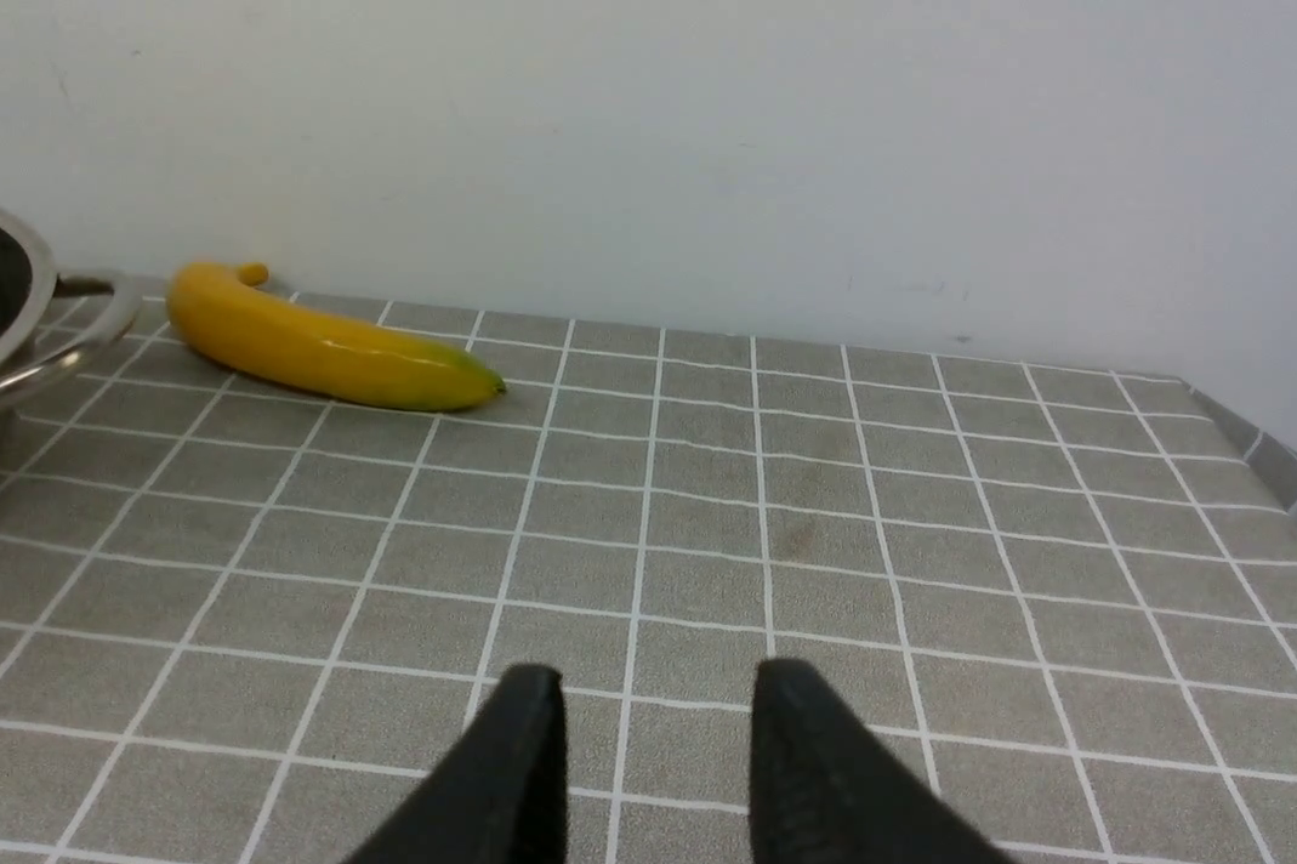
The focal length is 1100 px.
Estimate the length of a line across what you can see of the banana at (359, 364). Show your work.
Actual size ≈ 15.4 cm
Edges: (173, 284), (461, 408)
Apparent size = √((461 - 173)² + (408 - 284)²) = 314 px
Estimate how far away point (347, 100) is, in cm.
54.5
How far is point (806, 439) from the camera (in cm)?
50.4
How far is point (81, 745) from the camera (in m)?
0.322
